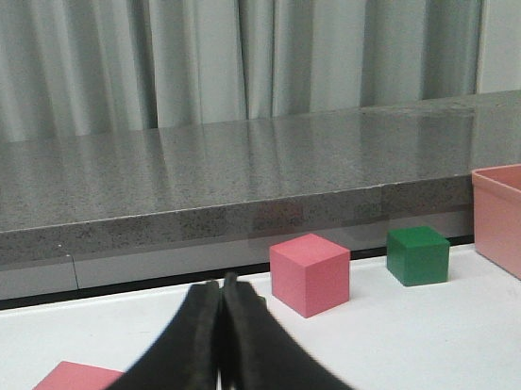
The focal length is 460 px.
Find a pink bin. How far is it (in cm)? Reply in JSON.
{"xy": [496, 184], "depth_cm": 52.6}
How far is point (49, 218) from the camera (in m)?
0.551
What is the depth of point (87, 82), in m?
1.107
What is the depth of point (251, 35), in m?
1.122
